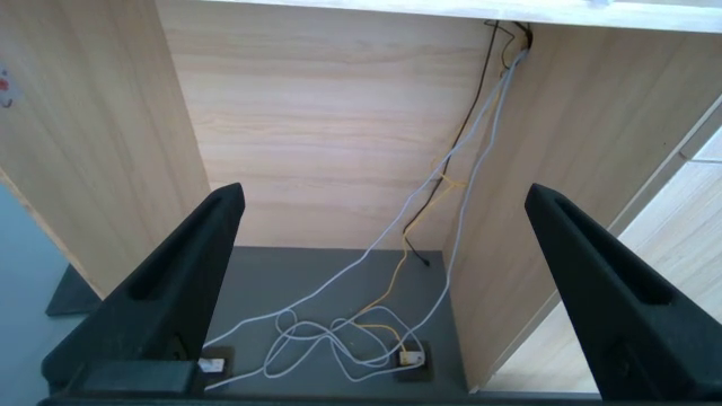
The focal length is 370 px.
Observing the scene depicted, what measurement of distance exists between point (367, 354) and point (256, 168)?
1.910ft

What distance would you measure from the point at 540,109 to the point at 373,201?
1.710 feet

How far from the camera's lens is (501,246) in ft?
2.740

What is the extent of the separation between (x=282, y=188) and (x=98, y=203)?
0.523 m

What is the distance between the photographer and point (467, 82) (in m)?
0.836

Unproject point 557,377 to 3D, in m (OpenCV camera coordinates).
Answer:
(0.448, 0.372, 0.864)

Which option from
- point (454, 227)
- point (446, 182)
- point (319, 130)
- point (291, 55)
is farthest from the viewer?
point (454, 227)

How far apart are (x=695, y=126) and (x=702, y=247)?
0.622 feet

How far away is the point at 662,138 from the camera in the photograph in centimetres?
44.2

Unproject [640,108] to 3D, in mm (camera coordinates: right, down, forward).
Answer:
(350, -131, 475)

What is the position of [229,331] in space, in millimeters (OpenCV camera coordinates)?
(-360, 325, 1046)

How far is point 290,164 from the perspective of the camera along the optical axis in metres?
0.995

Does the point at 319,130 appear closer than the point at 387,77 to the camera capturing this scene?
No

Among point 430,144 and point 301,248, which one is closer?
point 430,144

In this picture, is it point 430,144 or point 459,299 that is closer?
point 430,144

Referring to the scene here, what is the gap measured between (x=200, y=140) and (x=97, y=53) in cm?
37.4

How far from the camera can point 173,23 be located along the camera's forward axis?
742 millimetres

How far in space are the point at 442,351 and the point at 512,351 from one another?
31.0 cm

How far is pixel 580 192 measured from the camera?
0.580 meters

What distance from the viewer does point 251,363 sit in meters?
1.003

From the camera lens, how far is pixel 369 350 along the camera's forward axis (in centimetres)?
104.0

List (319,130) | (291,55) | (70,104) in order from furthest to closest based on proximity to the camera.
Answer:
(319,130) → (291,55) → (70,104)

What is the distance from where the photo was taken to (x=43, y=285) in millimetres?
1051
